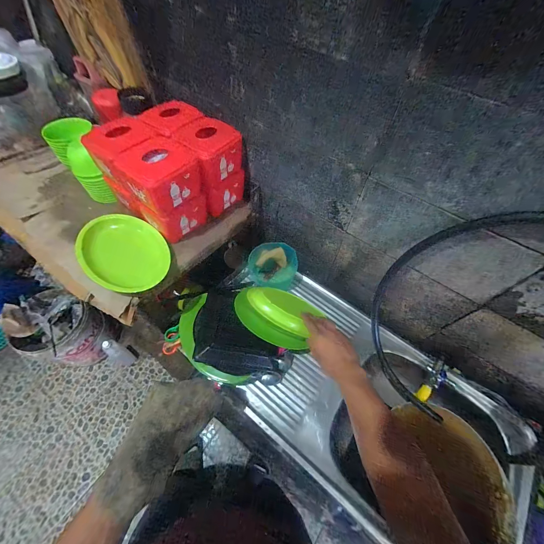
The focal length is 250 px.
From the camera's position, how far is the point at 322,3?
0.346 meters

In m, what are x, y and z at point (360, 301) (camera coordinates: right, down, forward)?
(0.244, 0.082, 0.696)

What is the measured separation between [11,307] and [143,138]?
1.130 meters

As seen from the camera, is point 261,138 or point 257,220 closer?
point 261,138

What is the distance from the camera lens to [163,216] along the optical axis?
528 mm

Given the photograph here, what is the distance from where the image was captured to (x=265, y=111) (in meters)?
0.506

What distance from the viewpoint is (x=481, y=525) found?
0.510 metres

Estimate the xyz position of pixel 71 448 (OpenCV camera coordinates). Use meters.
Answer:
(-0.929, 0.815, 1.171)

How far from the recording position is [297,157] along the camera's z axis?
535mm

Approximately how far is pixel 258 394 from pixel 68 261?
1.755 feet

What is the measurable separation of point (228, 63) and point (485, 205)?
52.1 centimetres

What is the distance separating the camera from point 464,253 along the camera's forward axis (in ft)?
1.470

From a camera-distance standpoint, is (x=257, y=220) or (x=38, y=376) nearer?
(x=257, y=220)

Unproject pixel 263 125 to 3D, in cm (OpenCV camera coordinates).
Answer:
(-1.8, -30.8, 53.3)

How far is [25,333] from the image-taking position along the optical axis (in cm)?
109.5

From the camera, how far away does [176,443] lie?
41.7 centimetres

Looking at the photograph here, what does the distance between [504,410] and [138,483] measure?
0.777 metres

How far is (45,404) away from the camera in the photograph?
1248 mm

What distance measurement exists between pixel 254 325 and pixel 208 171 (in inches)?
14.59

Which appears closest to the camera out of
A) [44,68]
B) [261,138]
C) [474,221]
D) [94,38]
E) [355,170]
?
[474,221]

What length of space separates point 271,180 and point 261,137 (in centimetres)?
10.2

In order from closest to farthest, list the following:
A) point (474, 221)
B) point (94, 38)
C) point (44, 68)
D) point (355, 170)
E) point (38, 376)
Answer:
point (474, 221), point (355, 170), point (94, 38), point (44, 68), point (38, 376)

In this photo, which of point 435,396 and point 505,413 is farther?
point 435,396
